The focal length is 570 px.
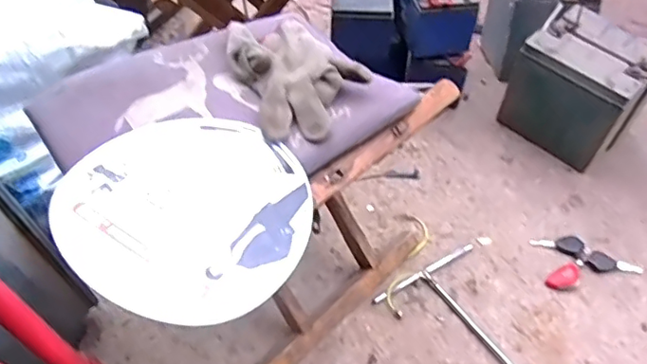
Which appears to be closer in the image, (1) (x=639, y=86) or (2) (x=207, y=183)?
(2) (x=207, y=183)

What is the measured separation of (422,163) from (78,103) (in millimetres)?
565

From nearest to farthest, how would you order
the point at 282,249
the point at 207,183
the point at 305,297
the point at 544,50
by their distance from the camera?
the point at 282,249 < the point at 207,183 < the point at 305,297 < the point at 544,50

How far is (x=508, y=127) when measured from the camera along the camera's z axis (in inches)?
38.83

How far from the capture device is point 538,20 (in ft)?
3.210

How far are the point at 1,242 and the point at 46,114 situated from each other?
12.7 centimetres

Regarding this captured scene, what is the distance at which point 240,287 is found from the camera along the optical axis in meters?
0.430

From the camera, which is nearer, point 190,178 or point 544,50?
point 190,178

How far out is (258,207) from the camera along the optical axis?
48.0 centimetres

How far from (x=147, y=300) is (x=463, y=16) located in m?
0.712

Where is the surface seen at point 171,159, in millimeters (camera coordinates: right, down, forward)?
(-140, -21, 522)

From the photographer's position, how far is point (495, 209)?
89.1 cm

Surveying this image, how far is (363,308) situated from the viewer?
762 mm

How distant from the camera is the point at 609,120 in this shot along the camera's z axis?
2.767 feet

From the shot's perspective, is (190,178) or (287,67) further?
(287,67)

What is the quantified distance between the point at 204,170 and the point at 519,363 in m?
0.479

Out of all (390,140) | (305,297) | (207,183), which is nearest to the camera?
(207,183)

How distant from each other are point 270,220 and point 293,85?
0.511ft

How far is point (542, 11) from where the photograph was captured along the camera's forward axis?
38.20 inches

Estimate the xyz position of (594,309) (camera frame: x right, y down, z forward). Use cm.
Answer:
(37.7, 17.7, 79.0)

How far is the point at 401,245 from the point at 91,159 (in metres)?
0.447

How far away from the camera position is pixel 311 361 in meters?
0.707

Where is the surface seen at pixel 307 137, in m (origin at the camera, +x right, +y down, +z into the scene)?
(-0.015, -0.041, 0.528)
